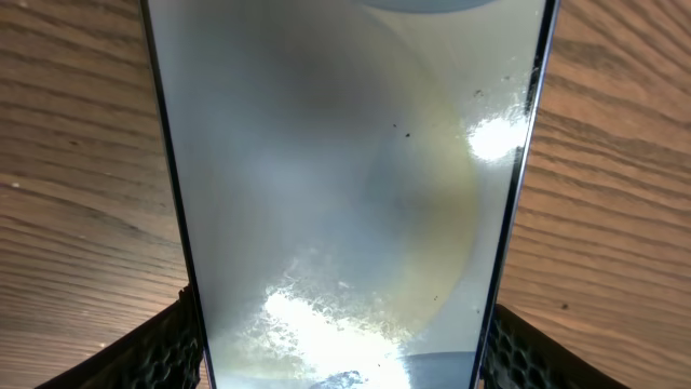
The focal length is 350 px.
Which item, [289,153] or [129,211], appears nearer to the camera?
[289,153]

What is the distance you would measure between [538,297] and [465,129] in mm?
166

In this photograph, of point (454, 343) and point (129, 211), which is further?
point (129, 211)

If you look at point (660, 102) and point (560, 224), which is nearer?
point (660, 102)

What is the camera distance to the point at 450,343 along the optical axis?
0.297 ft

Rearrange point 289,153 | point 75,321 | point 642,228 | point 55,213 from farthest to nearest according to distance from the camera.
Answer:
1. point 642,228
2. point 75,321
3. point 55,213
4. point 289,153

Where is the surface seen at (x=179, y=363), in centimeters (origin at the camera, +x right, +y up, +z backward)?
(-3.9, -4.0, -8.2)

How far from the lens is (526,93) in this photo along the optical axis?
68mm

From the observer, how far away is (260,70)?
6.7 centimetres

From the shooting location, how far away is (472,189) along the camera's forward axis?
0.244 ft

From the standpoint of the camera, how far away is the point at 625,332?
0.755 feet

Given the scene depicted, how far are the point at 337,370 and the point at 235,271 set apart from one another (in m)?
0.040

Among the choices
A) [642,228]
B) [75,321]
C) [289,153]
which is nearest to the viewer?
[289,153]

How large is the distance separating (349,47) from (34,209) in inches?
5.06

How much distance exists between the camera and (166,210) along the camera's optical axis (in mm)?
130

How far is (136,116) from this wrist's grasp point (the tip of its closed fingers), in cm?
8.9

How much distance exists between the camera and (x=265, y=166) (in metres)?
0.074

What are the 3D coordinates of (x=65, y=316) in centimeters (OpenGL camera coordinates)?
(-12.2, -5.2, -15.1)

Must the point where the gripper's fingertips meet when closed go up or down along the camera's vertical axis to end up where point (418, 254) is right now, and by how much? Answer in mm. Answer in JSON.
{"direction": "up", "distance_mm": 20}

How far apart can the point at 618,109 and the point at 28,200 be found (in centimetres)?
21.9

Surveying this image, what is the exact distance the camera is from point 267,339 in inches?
3.62

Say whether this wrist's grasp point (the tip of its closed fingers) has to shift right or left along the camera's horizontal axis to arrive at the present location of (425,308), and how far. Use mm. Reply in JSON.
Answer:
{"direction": "right", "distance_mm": 21}

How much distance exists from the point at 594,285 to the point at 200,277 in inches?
8.30

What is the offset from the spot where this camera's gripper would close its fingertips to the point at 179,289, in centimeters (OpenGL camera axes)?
(-7.1, -0.7, -5.6)

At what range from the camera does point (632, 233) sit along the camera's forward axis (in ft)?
0.581

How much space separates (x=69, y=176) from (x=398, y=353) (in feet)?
0.395

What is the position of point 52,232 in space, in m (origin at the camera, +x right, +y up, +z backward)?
(-0.109, -0.014, -0.128)
